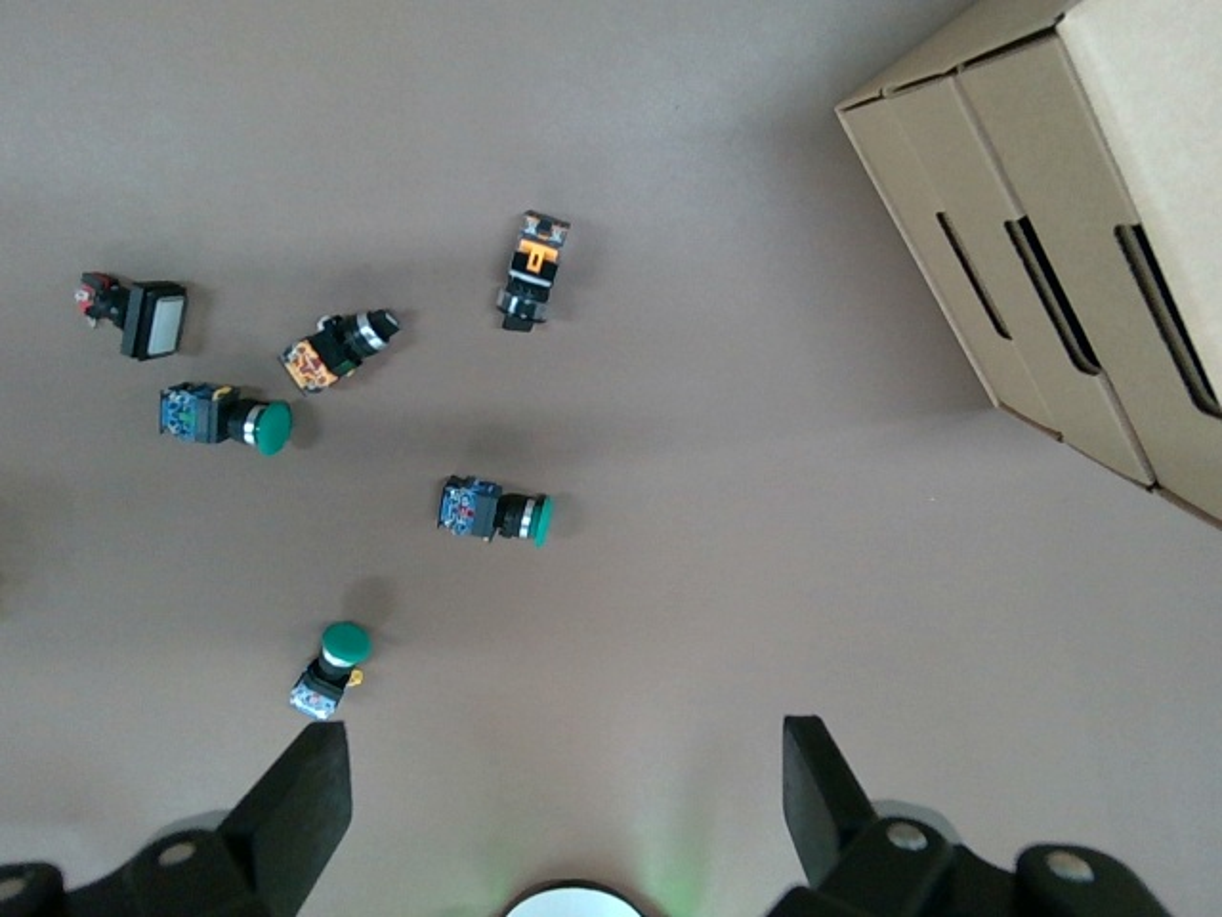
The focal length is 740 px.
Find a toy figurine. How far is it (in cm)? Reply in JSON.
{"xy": [541, 239], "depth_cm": 46.2}
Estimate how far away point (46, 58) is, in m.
0.45
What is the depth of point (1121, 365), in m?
0.33
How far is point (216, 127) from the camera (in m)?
0.47
